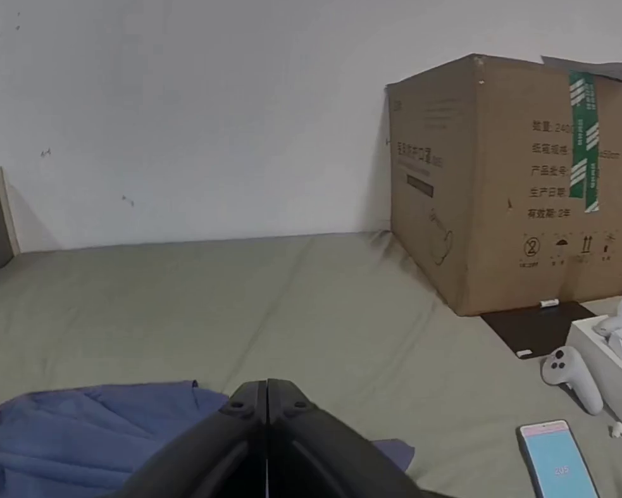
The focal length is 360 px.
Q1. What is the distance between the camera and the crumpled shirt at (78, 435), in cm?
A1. Around 36.7 cm.

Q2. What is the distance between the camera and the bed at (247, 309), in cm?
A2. Around 74.6 cm.

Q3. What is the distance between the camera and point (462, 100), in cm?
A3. Around 60.6 cm.

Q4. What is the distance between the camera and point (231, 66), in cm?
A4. Around 104.8 cm.

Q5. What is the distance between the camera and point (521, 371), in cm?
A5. Around 50.9 cm.

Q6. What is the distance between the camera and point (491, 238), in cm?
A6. Around 63.9 cm.

